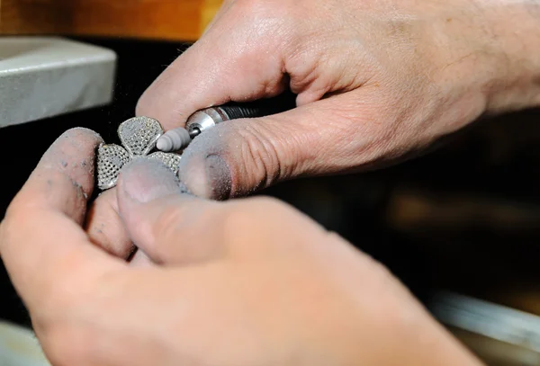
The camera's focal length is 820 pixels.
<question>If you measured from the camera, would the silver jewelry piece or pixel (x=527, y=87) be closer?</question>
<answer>The silver jewelry piece</answer>
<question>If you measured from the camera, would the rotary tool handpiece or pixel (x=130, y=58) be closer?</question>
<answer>The rotary tool handpiece</answer>
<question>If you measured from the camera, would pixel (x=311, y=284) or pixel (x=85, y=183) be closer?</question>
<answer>Pixel (x=311, y=284)</answer>
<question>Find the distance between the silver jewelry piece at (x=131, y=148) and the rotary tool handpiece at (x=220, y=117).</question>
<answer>3.4 cm</answer>
